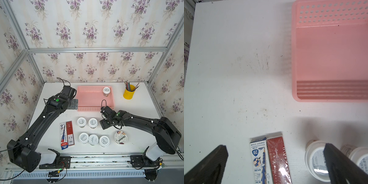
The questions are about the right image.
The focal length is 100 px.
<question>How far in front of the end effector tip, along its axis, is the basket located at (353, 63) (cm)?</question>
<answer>~24.9 centimetres</answer>
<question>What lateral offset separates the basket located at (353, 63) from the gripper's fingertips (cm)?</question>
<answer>23.5 centimetres to the right</answer>
